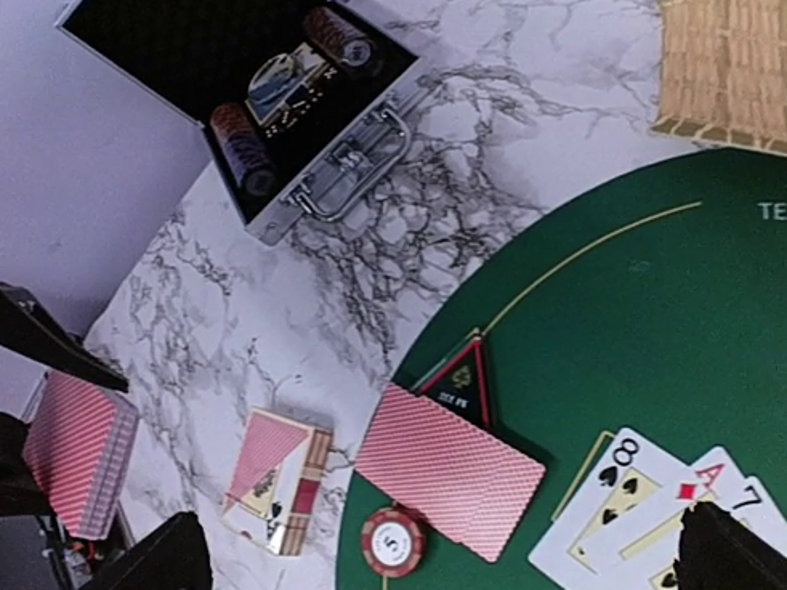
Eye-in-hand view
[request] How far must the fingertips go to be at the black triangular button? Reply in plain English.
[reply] Looks like 23.0 cm.
